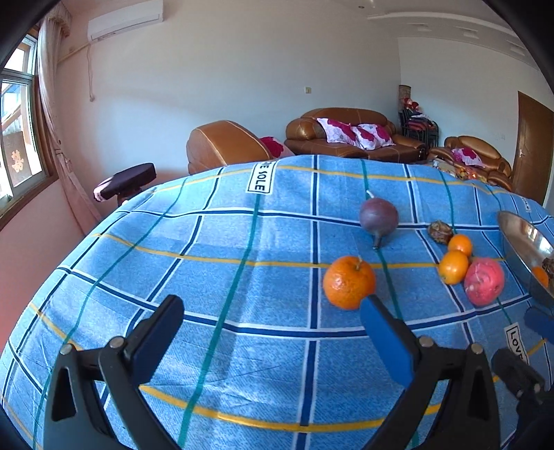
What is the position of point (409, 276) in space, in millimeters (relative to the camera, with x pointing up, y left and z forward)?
(-43, -149, 191)

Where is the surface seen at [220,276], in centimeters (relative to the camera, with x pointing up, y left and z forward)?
(-4.1, 5.3, 21.2)

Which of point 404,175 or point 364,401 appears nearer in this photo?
point 364,401

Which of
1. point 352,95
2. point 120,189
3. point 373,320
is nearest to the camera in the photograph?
point 373,320

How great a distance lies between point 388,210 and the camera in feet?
0.737

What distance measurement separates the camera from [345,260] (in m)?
0.170

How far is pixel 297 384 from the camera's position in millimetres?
121

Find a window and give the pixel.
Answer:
(20, 131)

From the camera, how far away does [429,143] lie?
2.710 metres

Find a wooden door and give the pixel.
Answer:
[533,145]

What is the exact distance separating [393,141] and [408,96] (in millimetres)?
1668

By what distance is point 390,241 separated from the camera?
0.789 ft

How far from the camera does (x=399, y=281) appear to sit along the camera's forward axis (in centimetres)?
18.7

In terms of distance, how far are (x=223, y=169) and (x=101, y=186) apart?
1695mm

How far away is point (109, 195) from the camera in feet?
4.273

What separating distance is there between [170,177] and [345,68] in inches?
113.90

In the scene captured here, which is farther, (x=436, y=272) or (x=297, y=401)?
(x=436, y=272)

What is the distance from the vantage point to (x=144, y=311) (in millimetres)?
166

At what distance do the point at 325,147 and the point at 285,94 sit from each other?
3.116 ft

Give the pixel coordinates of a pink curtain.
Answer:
(48, 98)

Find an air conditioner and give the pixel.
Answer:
[125, 19]

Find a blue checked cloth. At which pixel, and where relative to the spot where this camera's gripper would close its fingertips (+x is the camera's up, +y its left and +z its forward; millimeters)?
(242, 277), offset (-6, 29, 81)
